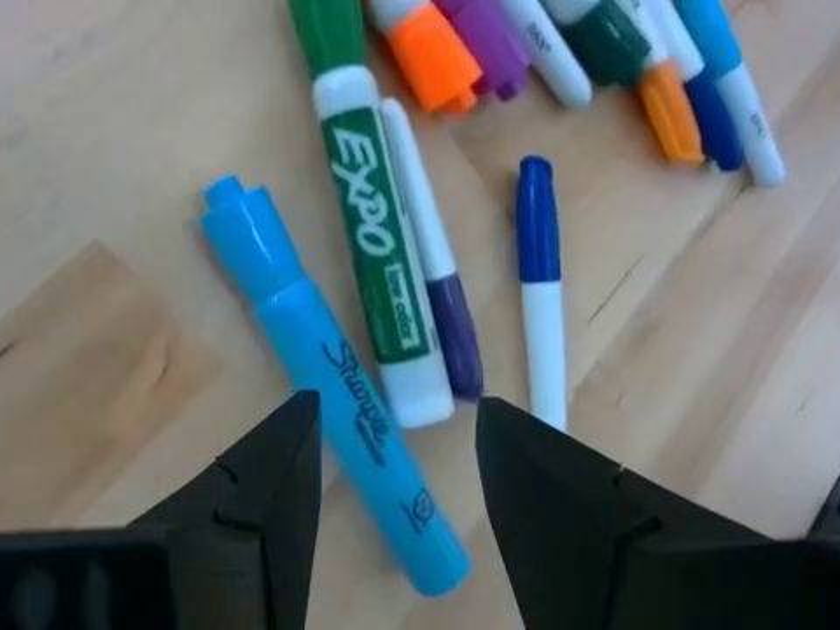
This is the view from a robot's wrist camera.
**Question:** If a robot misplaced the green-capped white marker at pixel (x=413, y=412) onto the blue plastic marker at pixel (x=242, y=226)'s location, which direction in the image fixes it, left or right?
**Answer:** right

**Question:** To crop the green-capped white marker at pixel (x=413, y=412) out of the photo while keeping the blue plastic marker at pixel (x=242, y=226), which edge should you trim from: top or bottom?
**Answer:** bottom

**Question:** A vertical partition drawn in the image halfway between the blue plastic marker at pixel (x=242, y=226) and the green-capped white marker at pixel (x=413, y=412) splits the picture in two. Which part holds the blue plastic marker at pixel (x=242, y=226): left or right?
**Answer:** left

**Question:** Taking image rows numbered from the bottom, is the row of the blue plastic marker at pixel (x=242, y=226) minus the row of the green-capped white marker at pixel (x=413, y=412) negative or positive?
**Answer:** positive

